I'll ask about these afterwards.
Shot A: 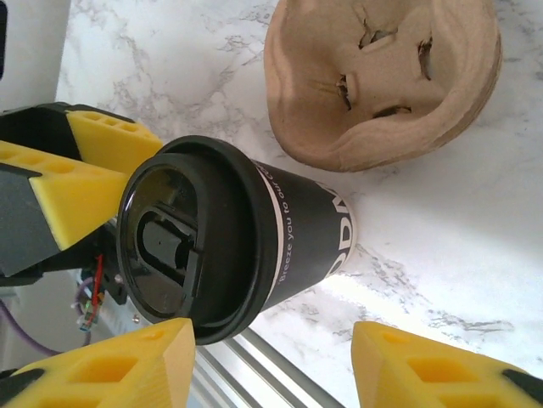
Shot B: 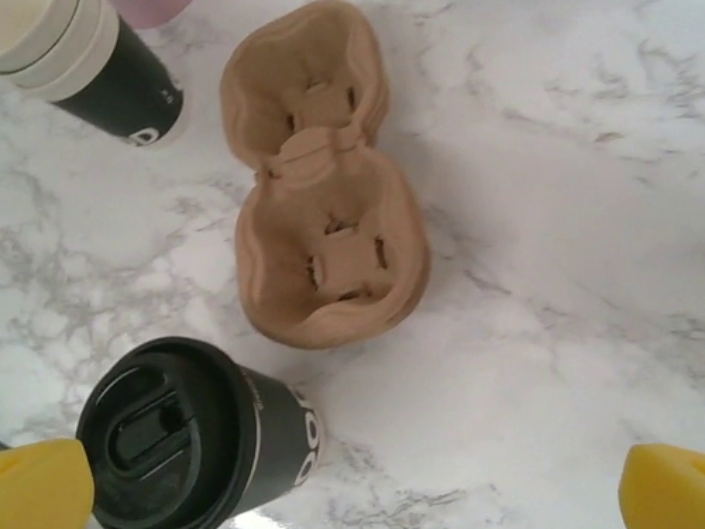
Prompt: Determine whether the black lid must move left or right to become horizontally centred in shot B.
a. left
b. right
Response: b.

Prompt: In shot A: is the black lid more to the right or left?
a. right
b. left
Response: b.

